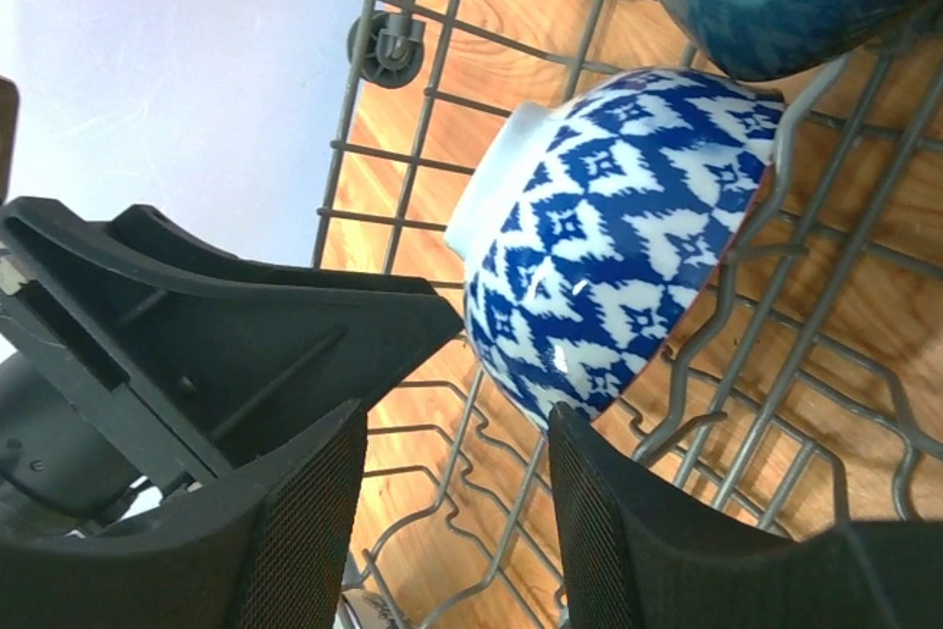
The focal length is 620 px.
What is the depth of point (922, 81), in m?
0.163
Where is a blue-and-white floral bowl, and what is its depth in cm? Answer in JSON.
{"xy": [606, 199], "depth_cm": 13.5}
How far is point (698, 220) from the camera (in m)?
0.126
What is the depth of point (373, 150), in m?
0.260
